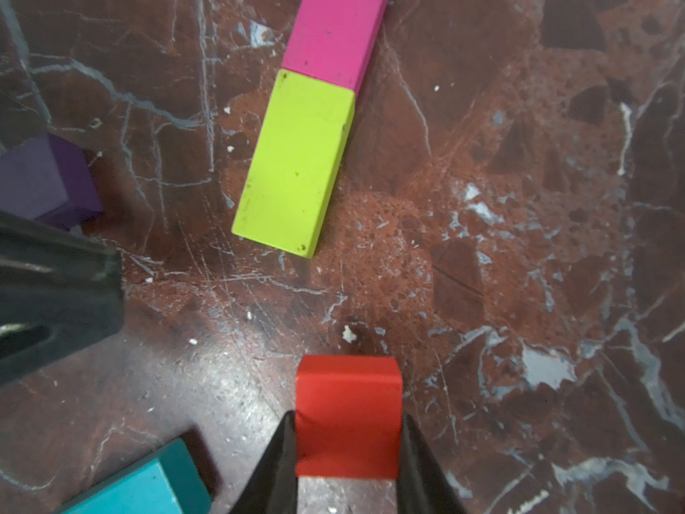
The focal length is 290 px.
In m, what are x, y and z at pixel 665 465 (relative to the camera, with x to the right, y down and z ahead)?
(0.124, 0.075, 0.109)

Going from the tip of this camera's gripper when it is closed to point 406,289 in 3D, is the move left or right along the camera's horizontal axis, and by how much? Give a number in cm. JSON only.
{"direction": "right", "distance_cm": 2.4}

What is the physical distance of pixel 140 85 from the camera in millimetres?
126

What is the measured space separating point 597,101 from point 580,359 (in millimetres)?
96

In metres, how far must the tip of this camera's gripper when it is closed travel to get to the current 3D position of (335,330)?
0.033

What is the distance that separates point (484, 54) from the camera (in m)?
0.118

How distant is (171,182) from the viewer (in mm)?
123

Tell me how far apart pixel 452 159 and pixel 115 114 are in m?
0.144

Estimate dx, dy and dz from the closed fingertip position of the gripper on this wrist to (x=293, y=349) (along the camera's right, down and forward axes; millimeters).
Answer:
(-21, -16, 23)

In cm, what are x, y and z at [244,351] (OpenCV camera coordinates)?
(-4.0, 3.6, 11.9)

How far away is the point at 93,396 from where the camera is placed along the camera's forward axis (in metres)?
0.122

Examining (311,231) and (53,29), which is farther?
(53,29)

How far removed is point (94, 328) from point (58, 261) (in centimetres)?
2.0

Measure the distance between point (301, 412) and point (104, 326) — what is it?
6.1 centimetres

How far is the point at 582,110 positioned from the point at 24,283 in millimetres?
186

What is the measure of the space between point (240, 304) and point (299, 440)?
5.6 centimetres

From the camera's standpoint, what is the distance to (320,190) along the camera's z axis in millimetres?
105

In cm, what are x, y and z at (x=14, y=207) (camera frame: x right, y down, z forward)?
(-12.4, -1.8, 11.1)

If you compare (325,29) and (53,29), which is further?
(53,29)

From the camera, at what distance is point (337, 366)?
0.086 metres

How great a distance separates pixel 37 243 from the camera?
0.255 feet

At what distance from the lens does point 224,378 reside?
119 millimetres

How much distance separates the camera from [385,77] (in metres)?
0.120

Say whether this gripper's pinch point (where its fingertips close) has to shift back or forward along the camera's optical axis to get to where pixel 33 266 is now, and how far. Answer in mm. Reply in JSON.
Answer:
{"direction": "back", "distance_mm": 17}
